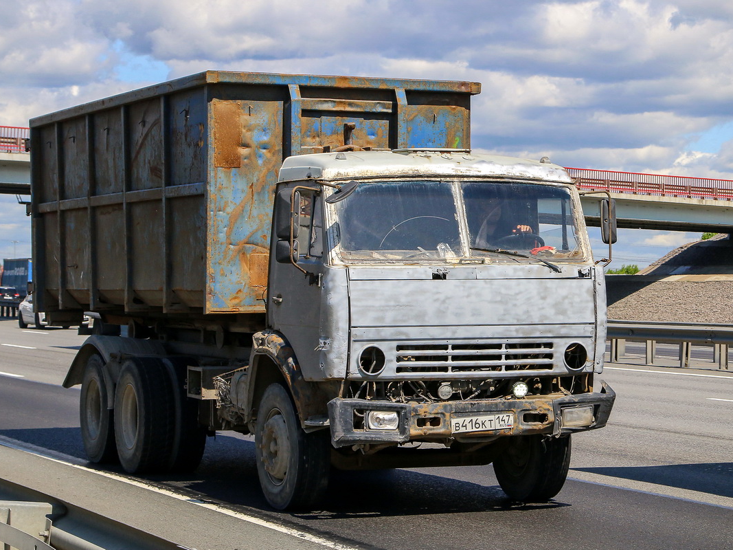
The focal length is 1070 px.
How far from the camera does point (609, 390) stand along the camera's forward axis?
24.7 ft

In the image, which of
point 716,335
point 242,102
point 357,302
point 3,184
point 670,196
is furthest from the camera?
point 670,196

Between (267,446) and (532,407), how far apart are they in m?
1.98

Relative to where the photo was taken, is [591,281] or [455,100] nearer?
[591,281]

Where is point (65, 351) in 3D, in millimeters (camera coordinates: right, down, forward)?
(-7609, 1937, 27207)

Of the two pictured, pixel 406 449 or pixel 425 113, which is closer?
pixel 406 449

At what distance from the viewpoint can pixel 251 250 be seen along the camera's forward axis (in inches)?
346

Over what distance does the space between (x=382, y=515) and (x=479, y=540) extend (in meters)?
1.05

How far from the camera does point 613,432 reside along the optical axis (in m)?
12.5

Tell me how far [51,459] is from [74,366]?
1145mm

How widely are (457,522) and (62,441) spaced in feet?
20.3

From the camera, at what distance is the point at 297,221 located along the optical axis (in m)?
7.28

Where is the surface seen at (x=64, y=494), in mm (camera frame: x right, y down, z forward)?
(-2347, 1709, 8374)

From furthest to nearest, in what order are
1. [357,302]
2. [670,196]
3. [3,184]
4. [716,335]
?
[670,196]
[3,184]
[716,335]
[357,302]

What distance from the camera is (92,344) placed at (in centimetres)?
1079

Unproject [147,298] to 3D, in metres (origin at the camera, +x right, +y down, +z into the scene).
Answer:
(-2.06, 0.22, 10.12)

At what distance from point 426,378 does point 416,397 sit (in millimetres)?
161

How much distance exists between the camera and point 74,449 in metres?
11.4

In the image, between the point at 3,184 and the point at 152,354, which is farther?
the point at 3,184

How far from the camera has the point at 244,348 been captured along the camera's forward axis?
9.33 metres

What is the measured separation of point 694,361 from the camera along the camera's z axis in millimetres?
23972

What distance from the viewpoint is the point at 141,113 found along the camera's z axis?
9933 millimetres

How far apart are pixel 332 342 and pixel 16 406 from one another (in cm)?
960
